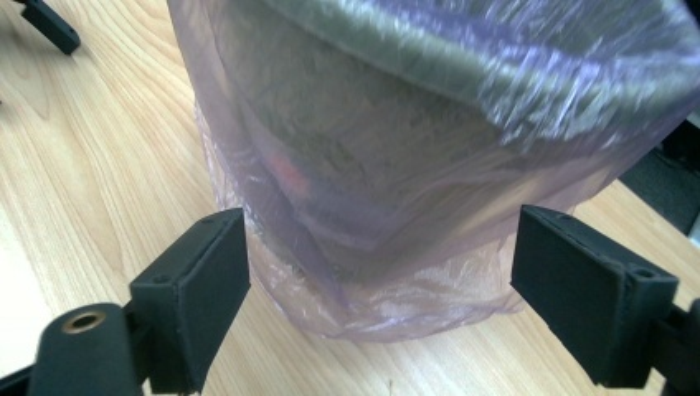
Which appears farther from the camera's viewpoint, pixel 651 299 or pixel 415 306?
pixel 415 306

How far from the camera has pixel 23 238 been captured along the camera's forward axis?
0.721 feet

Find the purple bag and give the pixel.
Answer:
(428,205)

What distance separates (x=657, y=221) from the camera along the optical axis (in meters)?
0.399

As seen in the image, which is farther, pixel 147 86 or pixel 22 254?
pixel 147 86

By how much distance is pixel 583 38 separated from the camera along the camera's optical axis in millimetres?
196

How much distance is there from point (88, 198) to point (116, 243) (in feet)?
0.135

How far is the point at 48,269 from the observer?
21.4 centimetres

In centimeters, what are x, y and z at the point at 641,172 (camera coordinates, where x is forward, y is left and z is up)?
(163.8, -134.3, 11.8)

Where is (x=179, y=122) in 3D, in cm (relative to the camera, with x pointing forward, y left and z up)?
(30.0, 14.3, 6.3)

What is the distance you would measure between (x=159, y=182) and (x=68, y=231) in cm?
6.3

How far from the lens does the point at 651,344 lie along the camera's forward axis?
6.3 centimetres

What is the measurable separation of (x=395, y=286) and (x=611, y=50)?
0.186 meters

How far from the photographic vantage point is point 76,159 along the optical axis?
0.258m

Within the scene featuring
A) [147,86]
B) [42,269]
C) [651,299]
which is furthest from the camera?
[147,86]

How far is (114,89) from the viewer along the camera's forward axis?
300 millimetres

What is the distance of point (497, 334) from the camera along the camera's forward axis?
0.270 metres

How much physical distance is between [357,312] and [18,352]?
0.190 m
